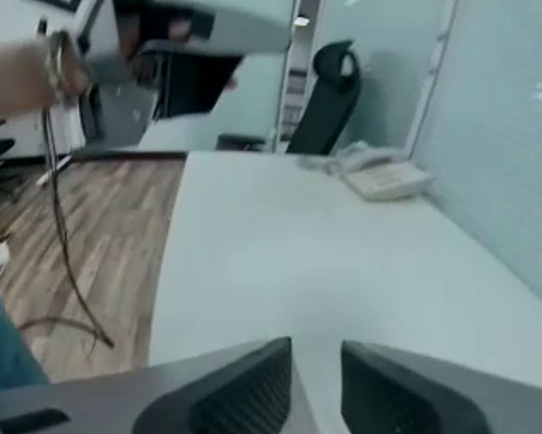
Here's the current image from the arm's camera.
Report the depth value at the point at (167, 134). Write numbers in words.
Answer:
two hundred fifty-nine centimetres
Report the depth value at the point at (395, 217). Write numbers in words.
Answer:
fifty-two centimetres
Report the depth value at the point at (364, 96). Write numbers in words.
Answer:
ninety-eight centimetres
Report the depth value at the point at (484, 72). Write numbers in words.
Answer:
forty-two centimetres
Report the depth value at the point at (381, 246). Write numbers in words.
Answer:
forty-three centimetres
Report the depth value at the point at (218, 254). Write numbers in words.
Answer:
forty centimetres
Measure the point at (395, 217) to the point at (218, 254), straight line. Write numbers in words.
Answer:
thirty-seven centimetres
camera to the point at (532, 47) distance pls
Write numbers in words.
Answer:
thirty centimetres
